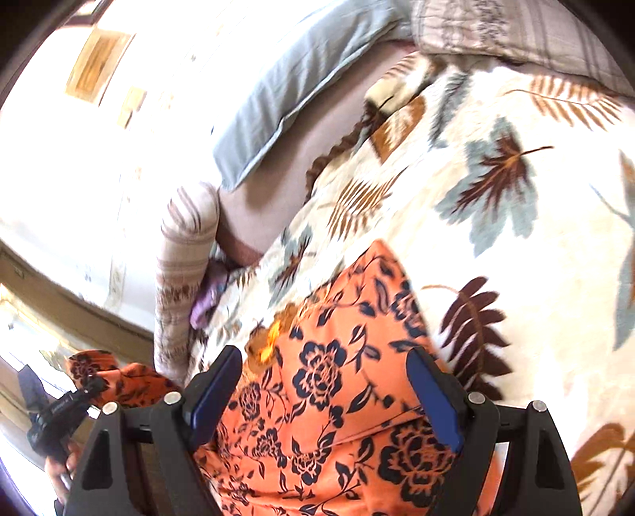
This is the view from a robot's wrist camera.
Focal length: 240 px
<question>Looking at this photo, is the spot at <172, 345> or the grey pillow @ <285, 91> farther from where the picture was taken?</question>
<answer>The spot at <172, 345>.</answer>
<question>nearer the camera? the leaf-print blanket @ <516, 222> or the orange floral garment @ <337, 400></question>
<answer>The leaf-print blanket.</answer>
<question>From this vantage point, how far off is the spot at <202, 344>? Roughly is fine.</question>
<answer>~730 mm.</answer>
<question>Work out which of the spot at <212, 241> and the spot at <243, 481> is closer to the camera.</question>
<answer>The spot at <243, 481>.</answer>
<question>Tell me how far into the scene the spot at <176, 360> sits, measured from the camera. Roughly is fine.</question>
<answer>~729 mm.</answer>
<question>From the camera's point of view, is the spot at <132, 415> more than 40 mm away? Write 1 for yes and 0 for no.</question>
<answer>1</answer>
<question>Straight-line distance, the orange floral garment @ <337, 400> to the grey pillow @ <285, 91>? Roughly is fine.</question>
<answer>~497 mm.</answer>
